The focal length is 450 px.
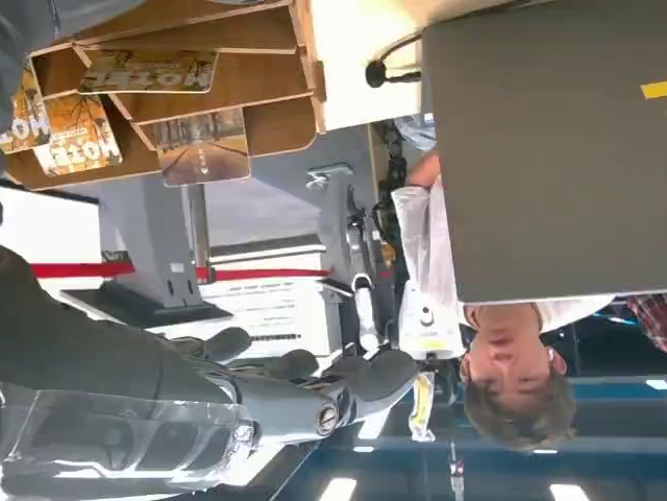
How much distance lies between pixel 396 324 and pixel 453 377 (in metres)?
0.360

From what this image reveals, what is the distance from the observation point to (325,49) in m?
0.415

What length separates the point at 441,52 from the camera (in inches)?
15.00

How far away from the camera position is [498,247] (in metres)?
0.303

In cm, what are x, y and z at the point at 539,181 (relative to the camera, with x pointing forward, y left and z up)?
(31.7, -14.0, 4.8)

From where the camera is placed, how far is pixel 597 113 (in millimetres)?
328

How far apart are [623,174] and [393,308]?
6.749 ft

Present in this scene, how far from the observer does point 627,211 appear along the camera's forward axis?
0.967 feet

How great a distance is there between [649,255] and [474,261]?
10.0cm

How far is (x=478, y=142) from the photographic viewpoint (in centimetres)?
34.0

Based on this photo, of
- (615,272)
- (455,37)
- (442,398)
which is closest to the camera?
(615,272)

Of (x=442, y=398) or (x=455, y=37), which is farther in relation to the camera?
(x=442, y=398)

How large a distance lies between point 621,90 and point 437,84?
0.129 meters

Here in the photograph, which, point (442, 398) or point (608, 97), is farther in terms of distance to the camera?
point (442, 398)

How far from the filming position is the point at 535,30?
370 mm

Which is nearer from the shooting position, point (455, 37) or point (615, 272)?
point (615, 272)

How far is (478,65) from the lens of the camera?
1.208 feet

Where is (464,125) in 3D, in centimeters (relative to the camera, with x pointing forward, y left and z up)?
(34.8, -9.8, 9.4)

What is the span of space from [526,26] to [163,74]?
32.5cm

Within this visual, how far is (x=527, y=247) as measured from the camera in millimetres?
299

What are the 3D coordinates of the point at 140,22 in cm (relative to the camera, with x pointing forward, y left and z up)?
(16.1, 7.1, 8.4)

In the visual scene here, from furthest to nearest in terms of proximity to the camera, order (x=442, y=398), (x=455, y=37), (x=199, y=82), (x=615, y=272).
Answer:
(x=442, y=398) > (x=455, y=37) > (x=615, y=272) > (x=199, y=82)

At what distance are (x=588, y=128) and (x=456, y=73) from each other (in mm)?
107
